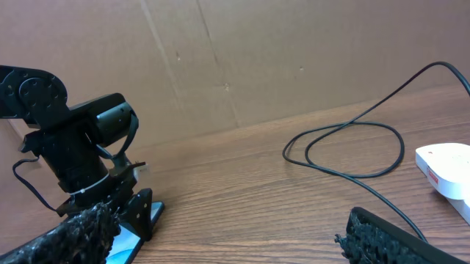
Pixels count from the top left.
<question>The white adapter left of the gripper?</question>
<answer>nope</answer>
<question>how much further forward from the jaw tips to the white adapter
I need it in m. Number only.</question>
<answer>0.176</answer>
